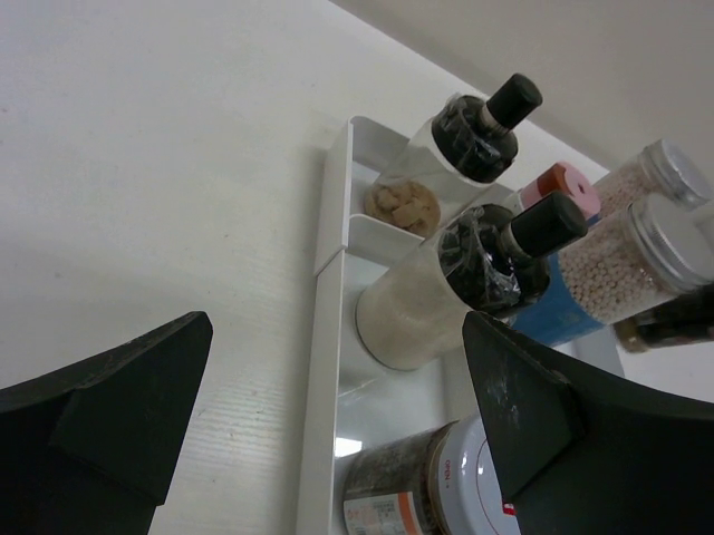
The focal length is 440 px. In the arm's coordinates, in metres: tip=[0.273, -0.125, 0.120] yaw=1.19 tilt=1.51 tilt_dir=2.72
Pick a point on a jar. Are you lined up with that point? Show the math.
Jar: pixel (661, 169)
Where the gripper would land, going straight down: (236, 410)
Offset right in the picture ≈ 0.236 m
Offset up in the picture ≈ 0.164 m
Picture right, in the arm's axes = (cos(yaw), sin(yaw)) = (cos(1.19), sin(1.19)) = (0.372, 0.928)
Picture up, in the arm's axes = (-sin(yaw), cos(yaw)) = (-0.928, 0.372)
Move = offset right · picture right + offset up · picture up = 0.236 · (0.372, 0.928) + 0.164 · (-0.928, 0.372) = (-0.064, 0.280) m
New position = tip + move = (0.273, -0.125) + (-0.064, 0.280) = (0.209, 0.155) m
Length of the move = √((-0.064)² + 0.280²) = 0.287 m
Lined up (within 0.02 m)? 0.287 ≥ 0.02, so no
